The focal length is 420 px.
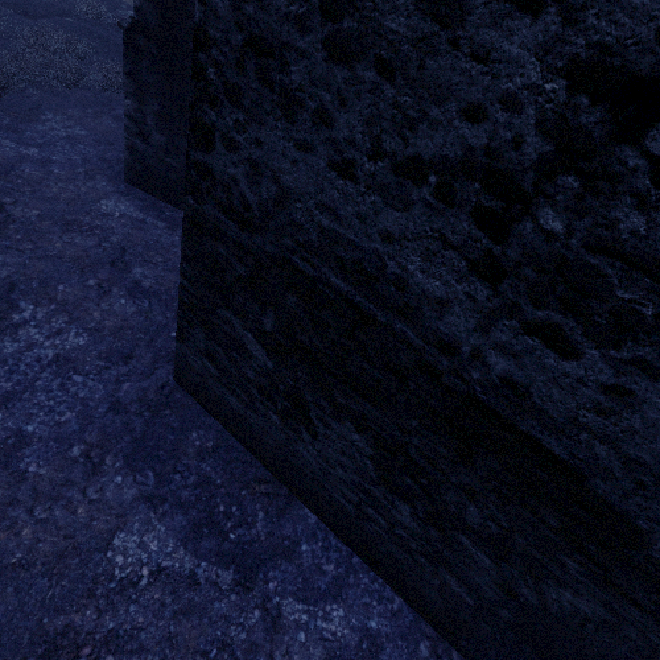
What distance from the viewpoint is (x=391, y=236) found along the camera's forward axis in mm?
2077

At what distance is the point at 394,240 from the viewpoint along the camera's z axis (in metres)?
2.08

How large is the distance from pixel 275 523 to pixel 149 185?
5.24 m

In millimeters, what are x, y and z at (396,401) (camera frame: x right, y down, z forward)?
(417, 432, 2593)

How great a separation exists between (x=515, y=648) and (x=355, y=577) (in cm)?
141

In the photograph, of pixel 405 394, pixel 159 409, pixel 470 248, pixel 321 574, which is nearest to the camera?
pixel 470 248

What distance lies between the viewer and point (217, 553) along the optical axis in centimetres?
364

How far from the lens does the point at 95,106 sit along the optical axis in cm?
810

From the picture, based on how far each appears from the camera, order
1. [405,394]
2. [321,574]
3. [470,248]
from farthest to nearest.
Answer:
1. [321,574]
2. [405,394]
3. [470,248]

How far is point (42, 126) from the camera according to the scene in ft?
23.5

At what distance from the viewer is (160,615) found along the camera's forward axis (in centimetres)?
329

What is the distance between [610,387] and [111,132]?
862 centimetres

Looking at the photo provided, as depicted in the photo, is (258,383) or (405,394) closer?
(405,394)

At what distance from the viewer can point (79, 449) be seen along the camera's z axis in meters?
3.91

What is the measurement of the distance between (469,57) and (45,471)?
4.21 metres

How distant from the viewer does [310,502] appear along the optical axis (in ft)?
13.0

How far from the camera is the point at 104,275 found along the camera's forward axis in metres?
5.32

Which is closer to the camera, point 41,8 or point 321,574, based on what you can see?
point 321,574

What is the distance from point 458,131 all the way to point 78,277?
4965 millimetres

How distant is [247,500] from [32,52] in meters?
9.23

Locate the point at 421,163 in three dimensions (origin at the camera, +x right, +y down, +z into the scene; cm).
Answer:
(41, -74, 180)

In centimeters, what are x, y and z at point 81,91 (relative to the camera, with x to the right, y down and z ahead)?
(-481, -467, 833)

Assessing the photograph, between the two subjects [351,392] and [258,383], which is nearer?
[351,392]
